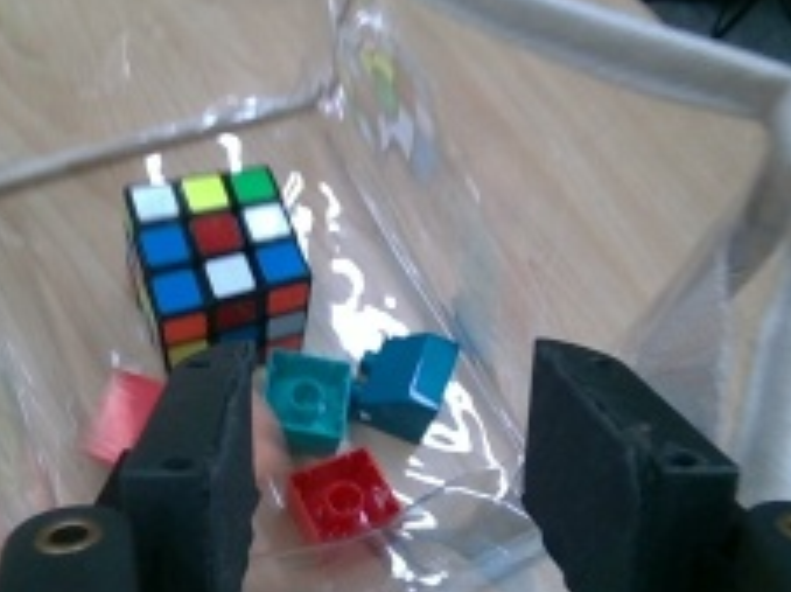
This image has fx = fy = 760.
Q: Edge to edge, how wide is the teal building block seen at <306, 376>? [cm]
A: 3.0 cm
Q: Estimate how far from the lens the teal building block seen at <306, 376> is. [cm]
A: I'd estimate 28.9 cm.
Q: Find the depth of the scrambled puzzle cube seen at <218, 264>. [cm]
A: I'd estimate 26.1 cm.
